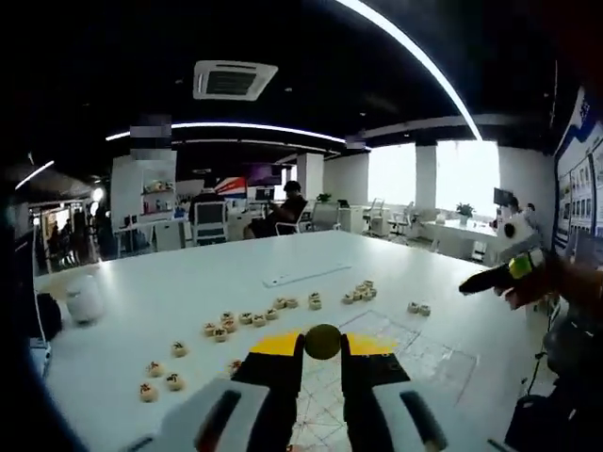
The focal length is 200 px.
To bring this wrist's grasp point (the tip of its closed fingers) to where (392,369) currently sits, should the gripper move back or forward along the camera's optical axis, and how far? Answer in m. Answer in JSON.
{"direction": "back", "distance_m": 0.059}

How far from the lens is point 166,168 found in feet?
9.19

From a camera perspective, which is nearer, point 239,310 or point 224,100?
point 239,310

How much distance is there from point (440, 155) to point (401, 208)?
1.72 metres

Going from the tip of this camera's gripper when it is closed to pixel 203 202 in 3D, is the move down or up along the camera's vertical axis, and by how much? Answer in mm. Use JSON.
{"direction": "up", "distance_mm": 588}

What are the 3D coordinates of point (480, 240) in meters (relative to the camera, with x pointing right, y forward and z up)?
(1.690, 1.537, 0.038)

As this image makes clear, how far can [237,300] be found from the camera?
42.0 cm

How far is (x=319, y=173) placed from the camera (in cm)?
638.7

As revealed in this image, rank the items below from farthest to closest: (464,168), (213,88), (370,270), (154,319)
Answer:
(464,168)
(213,88)
(370,270)
(154,319)

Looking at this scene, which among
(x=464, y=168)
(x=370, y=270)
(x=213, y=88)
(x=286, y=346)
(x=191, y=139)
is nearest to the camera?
(x=286, y=346)

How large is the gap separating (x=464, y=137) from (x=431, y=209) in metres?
1.97

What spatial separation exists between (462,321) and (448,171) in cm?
467.1

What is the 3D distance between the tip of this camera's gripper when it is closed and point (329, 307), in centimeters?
29.7

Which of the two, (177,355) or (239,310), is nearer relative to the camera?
(177,355)

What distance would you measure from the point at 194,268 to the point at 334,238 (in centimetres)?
72.0

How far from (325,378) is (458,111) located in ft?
13.64

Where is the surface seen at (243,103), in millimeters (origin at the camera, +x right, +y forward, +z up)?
(-1193, 2489, 2317)

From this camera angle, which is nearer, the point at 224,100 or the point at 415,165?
the point at 224,100

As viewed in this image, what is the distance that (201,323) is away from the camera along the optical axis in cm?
31.8

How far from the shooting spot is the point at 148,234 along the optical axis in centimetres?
276.5

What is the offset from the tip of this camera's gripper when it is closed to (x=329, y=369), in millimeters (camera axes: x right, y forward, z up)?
(21, 114, -125)

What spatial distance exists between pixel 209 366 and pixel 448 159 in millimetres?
5091

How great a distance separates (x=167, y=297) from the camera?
389 millimetres

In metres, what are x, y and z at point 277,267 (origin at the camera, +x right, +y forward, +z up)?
(-0.126, 0.636, -0.077)

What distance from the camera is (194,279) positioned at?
51.1cm

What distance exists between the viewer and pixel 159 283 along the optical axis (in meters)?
0.45

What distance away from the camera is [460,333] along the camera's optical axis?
27.2cm
